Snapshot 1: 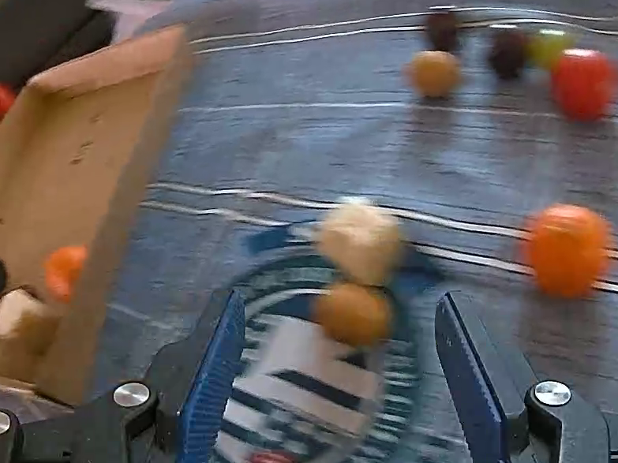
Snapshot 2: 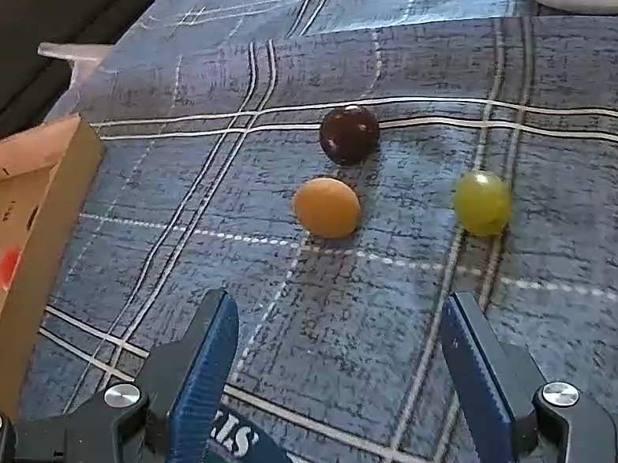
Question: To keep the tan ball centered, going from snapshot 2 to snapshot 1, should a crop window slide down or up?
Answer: down

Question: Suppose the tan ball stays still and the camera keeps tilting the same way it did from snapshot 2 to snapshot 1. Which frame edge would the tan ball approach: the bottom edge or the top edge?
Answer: the bottom edge

